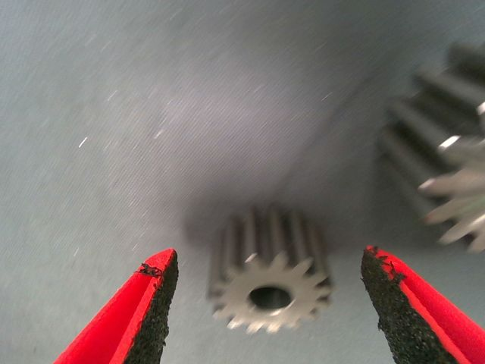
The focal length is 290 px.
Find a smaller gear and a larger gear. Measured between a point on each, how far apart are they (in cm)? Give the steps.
Smaller gear: at (271, 283), depth ≈ 8.9 cm
Larger gear: at (447, 163), depth ≈ 6.6 cm
Difference across the image ≈ 5.2 cm
Depth difference = 8.9 - 6.6 = 2.3 cm
Distance = √(difference across the image² + depth difference²) = √(5.2² + 2.3²) = 5.7 cm
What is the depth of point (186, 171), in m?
0.096
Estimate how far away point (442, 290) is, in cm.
12.9
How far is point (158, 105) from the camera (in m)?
0.084
